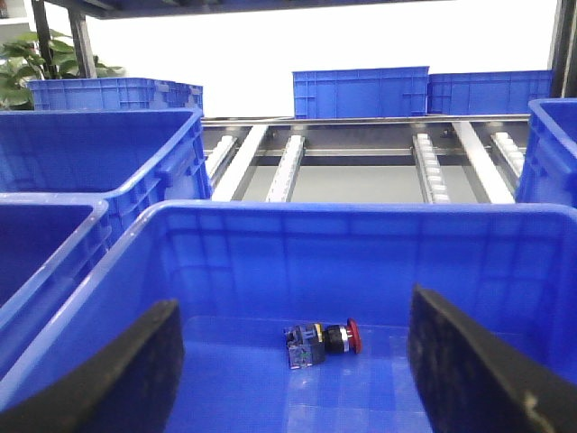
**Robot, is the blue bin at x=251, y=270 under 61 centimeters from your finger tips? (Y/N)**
Y

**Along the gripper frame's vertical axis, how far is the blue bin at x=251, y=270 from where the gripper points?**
down 17.4 centimeters

